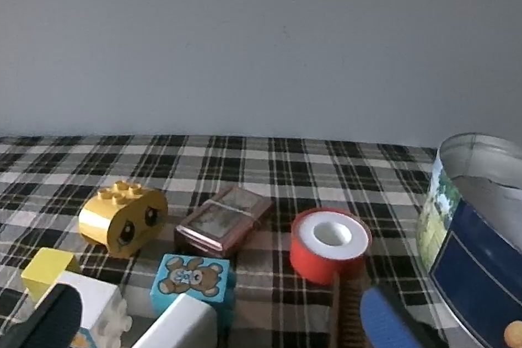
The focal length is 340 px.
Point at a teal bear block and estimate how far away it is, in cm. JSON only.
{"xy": [194, 283], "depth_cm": 17.3}
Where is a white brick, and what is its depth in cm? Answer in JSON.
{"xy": [98, 311], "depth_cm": 15.5}
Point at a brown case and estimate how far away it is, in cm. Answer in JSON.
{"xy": [225, 225], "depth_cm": 23.8}
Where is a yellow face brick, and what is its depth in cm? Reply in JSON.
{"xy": [123, 220], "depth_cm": 21.7}
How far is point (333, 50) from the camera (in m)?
0.347
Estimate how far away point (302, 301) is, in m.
0.199
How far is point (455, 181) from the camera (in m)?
0.290
